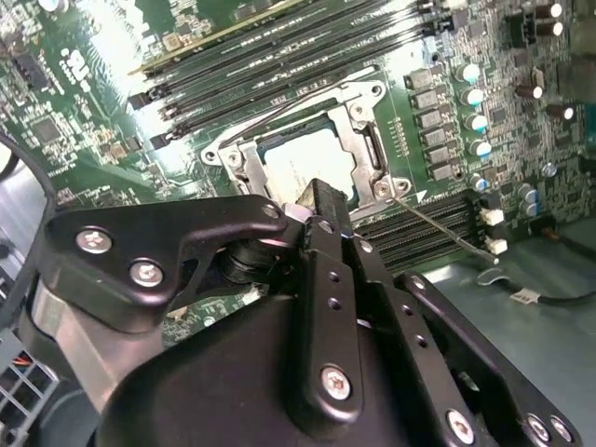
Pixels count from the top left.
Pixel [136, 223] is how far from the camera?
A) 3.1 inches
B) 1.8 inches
A) 3.1 inches

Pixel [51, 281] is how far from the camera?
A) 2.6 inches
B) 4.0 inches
A) 2.6 inches

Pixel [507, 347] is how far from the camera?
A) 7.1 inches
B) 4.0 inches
A) 7.1 inches

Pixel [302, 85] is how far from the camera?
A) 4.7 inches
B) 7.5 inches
B) 7.5 inches

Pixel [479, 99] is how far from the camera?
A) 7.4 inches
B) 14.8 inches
A) 7.4 inches

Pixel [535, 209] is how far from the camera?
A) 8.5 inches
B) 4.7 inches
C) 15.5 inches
A) 8.5 inches

